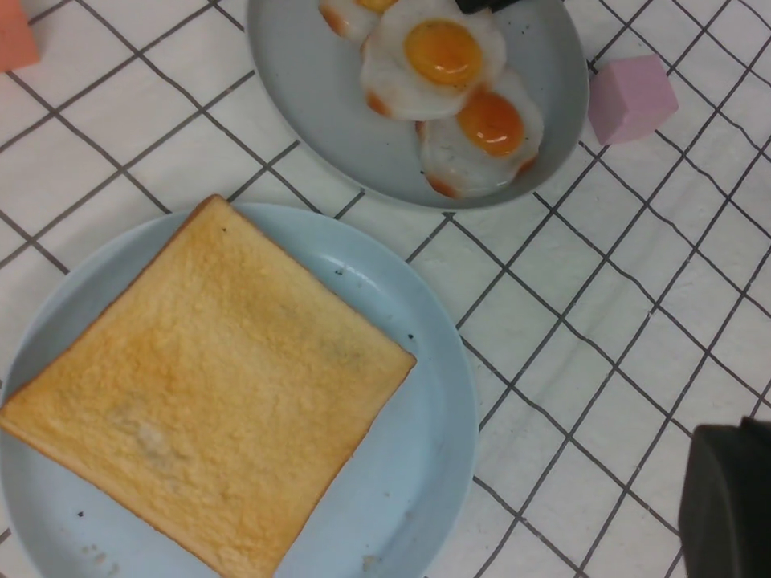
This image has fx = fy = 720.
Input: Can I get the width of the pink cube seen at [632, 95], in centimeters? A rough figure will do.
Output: 5 centimeters
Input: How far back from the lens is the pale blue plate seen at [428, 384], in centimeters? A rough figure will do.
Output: 34 centimeters
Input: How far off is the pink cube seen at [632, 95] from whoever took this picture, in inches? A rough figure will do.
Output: 16 inches
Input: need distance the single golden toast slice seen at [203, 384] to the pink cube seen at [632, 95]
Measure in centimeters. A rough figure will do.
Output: 28 centimeters
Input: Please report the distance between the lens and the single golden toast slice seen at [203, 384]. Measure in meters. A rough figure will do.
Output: 0.28 meters
